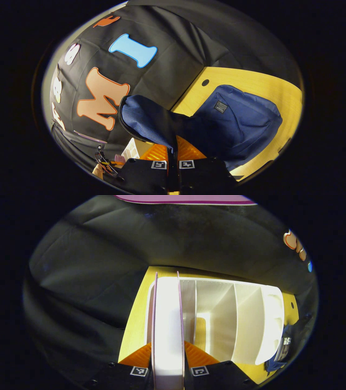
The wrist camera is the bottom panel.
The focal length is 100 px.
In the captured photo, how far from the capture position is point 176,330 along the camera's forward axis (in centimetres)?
11.4

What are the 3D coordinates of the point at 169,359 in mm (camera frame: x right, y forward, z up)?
(-3, 88, -84)

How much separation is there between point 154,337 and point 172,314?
41mm

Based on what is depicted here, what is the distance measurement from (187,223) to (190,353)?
27.4 centimetres

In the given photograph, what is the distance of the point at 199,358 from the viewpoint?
0.081 m

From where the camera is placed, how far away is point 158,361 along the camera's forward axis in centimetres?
8.6

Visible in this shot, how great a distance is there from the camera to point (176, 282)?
0.163m

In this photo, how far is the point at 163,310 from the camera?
130 mm

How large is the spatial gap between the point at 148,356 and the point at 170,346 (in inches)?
1.15

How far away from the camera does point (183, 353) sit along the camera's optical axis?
9.2cm

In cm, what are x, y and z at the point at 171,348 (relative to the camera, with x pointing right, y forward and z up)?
(-0.2, 9.8, -7.2)

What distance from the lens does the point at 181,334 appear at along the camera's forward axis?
0.363ft

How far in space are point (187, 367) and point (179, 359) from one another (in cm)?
2.1

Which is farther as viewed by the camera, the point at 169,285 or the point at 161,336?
the point at 169,285

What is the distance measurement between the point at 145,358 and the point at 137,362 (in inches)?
0.50

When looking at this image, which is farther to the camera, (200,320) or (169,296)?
(200,320)

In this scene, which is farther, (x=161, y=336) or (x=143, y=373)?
(x=161, y=336)

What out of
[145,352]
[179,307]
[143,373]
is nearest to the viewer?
[143,373]

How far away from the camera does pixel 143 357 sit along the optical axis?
83mm

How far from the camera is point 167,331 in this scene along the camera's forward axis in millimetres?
112

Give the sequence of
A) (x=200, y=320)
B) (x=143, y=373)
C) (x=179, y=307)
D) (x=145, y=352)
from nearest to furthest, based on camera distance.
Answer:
(x=143, y=373) < (x=145, y=352) < (x=179, y=307) < (x=200, y=320)

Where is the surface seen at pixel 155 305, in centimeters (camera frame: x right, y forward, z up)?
(-2.3, 13.5, -2.0)
